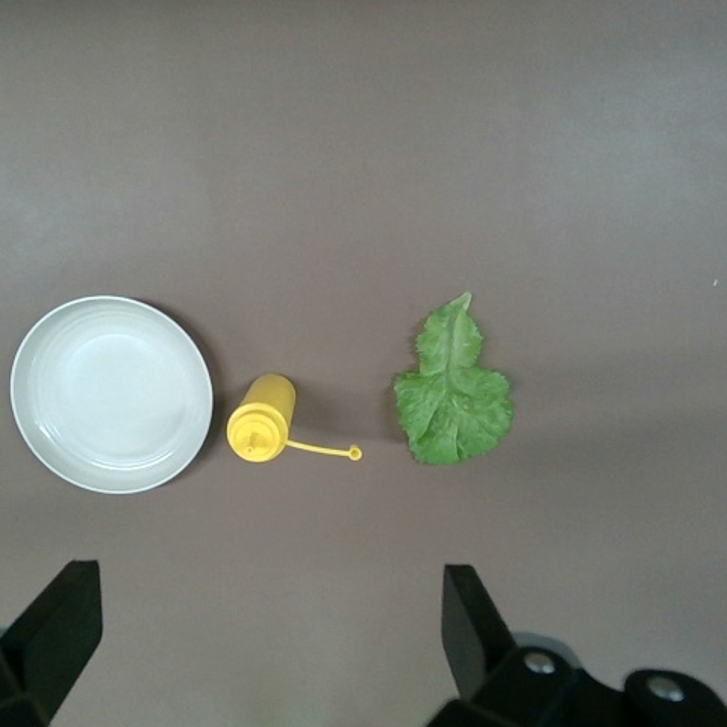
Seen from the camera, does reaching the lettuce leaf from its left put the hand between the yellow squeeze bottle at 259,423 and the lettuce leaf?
Yes

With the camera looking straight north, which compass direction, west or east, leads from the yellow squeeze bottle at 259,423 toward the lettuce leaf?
East

